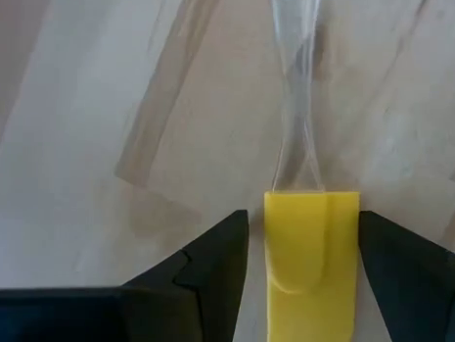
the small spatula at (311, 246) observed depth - 95 millimetres
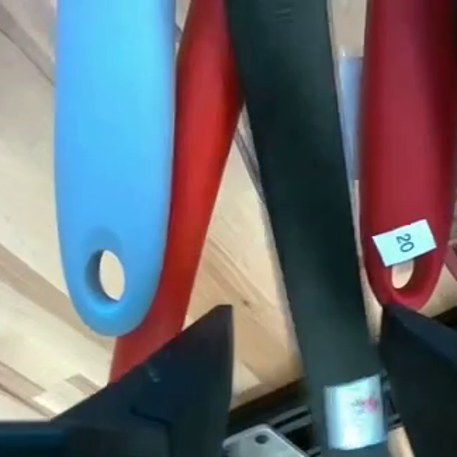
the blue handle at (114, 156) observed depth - 86 millimetres
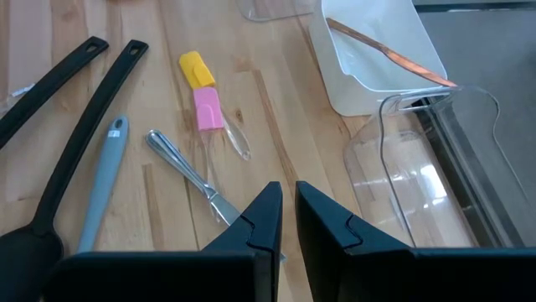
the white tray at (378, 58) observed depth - 435 millimetres
